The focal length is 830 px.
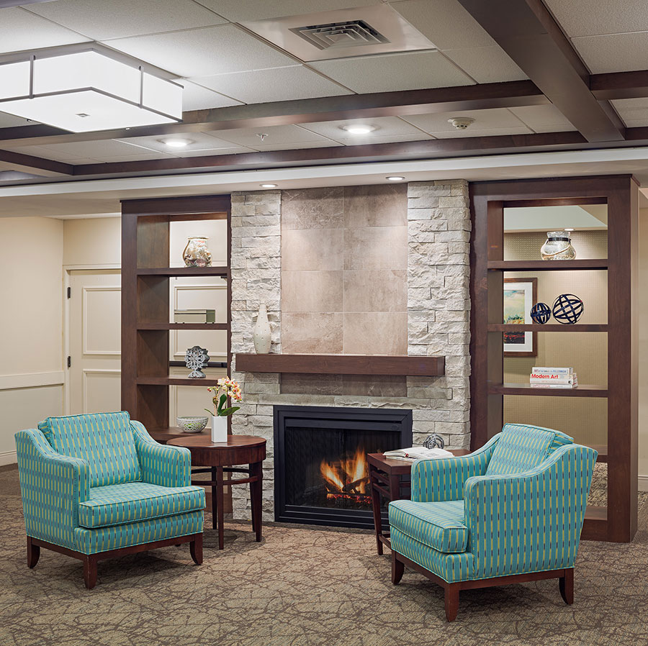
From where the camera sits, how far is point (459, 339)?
5.63 m

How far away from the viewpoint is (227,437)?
5504 millimetres

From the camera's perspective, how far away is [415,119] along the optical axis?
4535 millimetres

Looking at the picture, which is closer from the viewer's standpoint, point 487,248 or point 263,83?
point 263,83

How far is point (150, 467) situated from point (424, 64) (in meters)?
2.94

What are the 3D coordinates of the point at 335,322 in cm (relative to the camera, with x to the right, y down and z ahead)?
(9, 0, 595)

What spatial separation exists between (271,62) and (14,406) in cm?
605

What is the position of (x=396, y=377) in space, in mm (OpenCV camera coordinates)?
(503, 378, 5750)

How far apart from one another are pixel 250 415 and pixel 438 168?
226 cm

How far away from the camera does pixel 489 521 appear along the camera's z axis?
3912 millimetres

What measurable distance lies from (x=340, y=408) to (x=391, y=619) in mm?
2116

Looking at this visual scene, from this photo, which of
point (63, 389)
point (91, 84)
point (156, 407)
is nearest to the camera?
point (91, 84)

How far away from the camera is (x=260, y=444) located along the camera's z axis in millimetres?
5406

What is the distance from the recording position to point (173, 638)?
3699 mm

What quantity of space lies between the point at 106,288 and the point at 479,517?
238 inches

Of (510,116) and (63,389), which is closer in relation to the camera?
(510,116)

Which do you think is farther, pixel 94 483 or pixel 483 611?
pixel 94 483

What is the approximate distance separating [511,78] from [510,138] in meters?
1.24

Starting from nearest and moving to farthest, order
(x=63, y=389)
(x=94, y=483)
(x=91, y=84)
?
(x=91, y=84) < (x=94, y=483) < (x=63, y=389)

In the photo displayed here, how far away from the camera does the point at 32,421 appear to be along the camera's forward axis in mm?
8672

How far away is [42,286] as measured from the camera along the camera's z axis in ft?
29.0

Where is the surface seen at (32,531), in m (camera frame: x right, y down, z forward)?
(-1.68, 1.21, 4.77)

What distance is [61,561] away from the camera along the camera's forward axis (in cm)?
494
